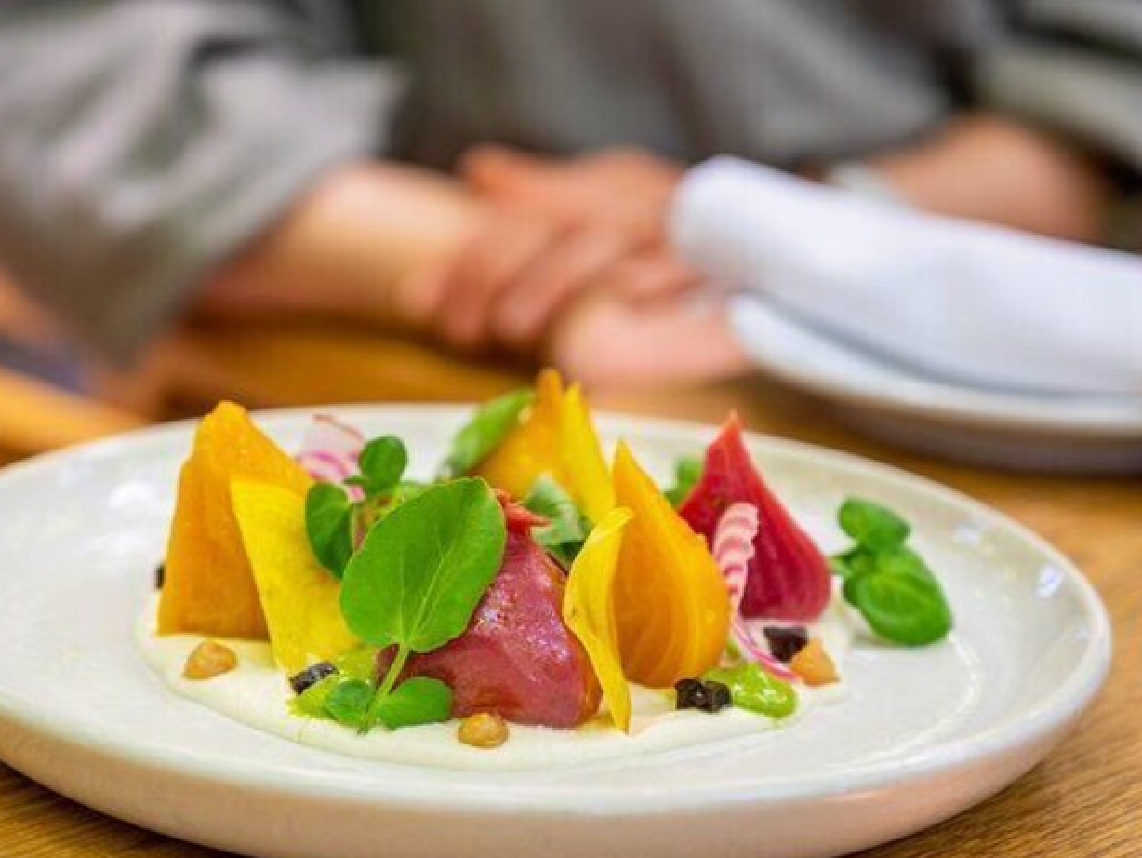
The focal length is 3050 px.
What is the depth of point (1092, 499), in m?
0.81
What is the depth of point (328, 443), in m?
0.67
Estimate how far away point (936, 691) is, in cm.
62.2
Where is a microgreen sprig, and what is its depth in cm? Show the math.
Position in the image: (413, 600)
Opposite edges: (356, 728), (469, 479)
Apparent size = sqrt((469 - 356)^2 + (728 - 479)^2) = 273 px
True size: about 5.2 cm
Depth = focal length * true size / apparent size = 3050 * 5.2 / 273 = 58.1 cm
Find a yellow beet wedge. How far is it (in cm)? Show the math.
Position in the image: (664, 587)
Opposite edges: (625, 443), (683, 678)
Apparent size = sqrt((683 - 625)^2 + (678 - 443)^2) = 242 px
True size: about 4.8 cm
Depth = focal length * true size / apparent size = 3050 * 4.8 / 242 = 60.5 cm
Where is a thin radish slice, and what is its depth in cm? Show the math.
Position in the image: (737, 577)
Opposite edges: (728, 507), (769, 672)
Apparent size = sqrt((769 - 728)^2 + (672 - 507)^2) = 170 px
True size: about 3.5 cm
Depth = focal length * true size / apparent size = 3050 * 3.5 / 170 = 62.8 cm
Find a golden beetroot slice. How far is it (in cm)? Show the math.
Position in the image: (214, 529)
Opposite edges: (199, 633), (240, 406)
Apparent size = sqrt((240 - 199)^2 + (633 - 406)^2) = 231 px
True size: about 4.7 cm
Depth = focal length * true size / apparent size = 3050 * 4.7 / 231 = 62.1 cm
